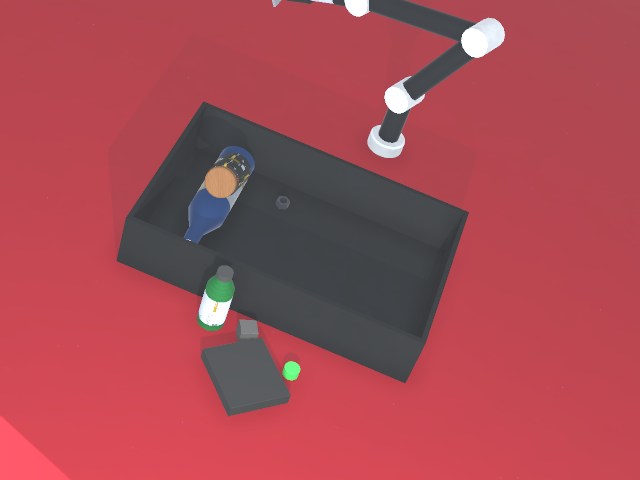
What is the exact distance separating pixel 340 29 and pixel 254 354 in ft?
3.713

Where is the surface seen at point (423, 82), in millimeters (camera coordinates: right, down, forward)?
(222, -337, 2597)

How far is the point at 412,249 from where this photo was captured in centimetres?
256.5

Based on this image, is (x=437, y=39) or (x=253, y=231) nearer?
(x=253, y=231)

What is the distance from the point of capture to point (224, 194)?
2.335 m

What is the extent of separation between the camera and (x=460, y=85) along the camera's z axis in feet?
9.946

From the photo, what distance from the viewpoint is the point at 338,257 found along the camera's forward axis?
2490mm

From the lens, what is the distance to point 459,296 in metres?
2.508

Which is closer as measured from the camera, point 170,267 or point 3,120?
point 170,267

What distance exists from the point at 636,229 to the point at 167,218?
110.9 cm

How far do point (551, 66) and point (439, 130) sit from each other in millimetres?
499

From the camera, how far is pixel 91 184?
8.045ft

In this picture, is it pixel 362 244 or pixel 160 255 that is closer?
pixel 160 255

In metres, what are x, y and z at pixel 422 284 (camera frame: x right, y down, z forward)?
(0.211, 0.092, 2.500)

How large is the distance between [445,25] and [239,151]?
0.500 meters

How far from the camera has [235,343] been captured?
2231 mm

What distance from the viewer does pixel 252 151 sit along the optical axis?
2.570m
